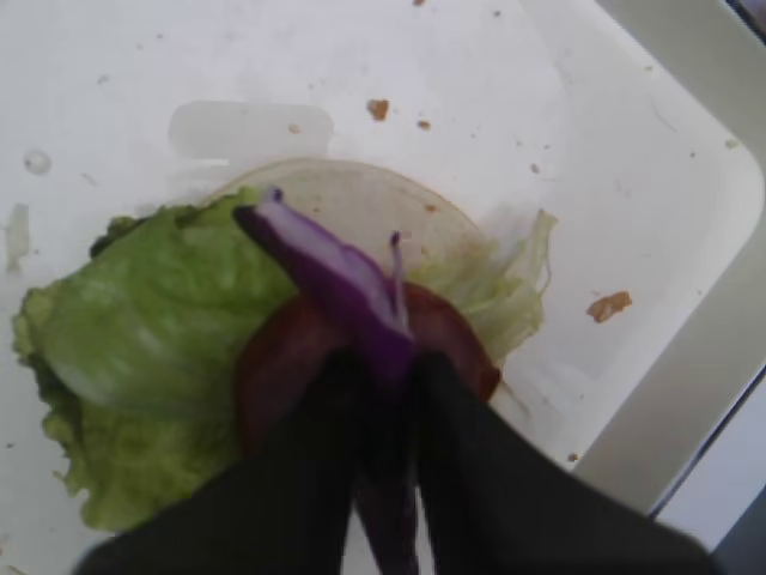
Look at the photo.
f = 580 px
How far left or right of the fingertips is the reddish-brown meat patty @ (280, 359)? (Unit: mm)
Left by 22 millimeters

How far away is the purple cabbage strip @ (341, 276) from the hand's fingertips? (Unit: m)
0.029 meters

